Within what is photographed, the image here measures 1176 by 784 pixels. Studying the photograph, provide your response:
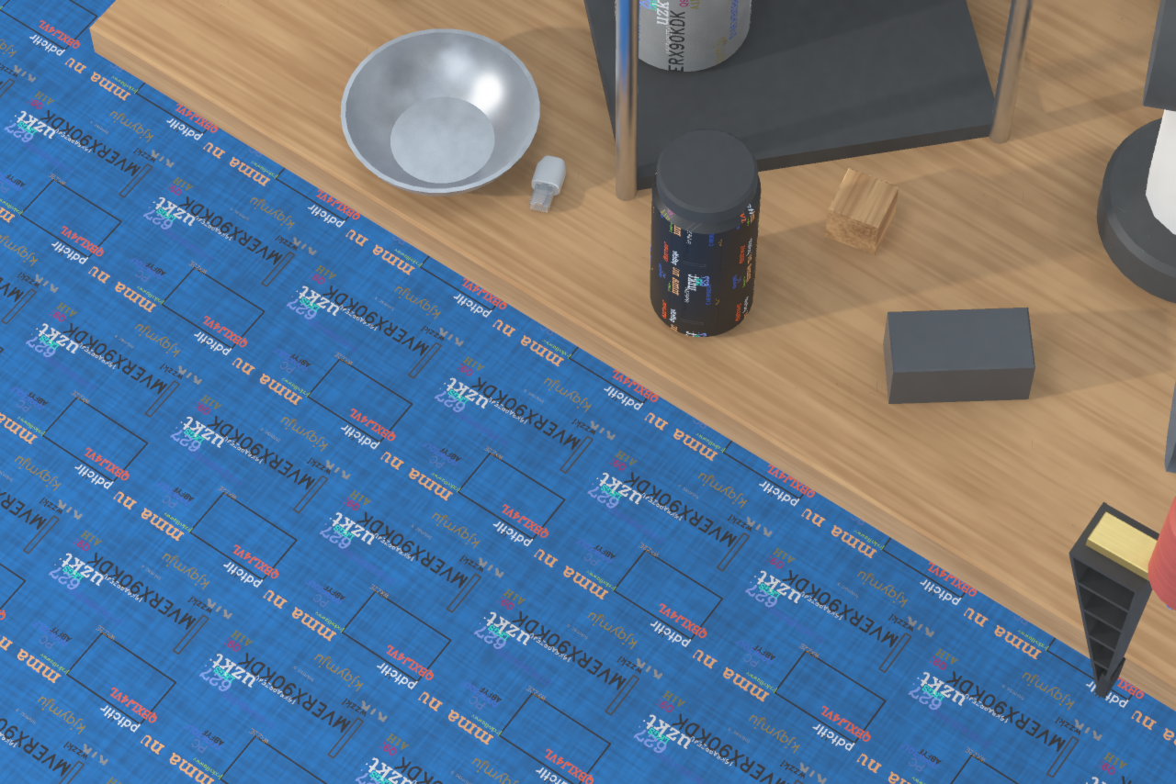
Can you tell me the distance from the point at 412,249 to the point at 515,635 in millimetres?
399

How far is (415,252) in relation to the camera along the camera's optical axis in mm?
3059

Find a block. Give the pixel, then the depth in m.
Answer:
(861, 211), 2.037 m

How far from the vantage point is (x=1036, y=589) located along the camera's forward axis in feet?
6.38

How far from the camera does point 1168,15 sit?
186.3 centimetres

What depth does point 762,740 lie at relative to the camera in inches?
110.94

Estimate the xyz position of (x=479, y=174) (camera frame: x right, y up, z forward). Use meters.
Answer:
(-0.067, 0.133, 2.082)

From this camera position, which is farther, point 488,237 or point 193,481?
point 193,481

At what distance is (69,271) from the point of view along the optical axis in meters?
3.05

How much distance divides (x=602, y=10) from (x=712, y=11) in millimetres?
104

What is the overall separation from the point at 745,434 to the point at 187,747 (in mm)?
951

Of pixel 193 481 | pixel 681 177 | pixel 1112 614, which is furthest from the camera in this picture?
pixel 193 481

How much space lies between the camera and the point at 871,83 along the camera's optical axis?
2106 mm

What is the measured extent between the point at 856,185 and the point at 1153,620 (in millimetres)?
320

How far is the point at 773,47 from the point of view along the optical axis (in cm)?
212.0

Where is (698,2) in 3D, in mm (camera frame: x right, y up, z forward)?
(67, 235, 2043)

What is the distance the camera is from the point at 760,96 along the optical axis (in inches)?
82.74

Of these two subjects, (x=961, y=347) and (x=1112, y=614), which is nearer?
(x=1112, y=614)
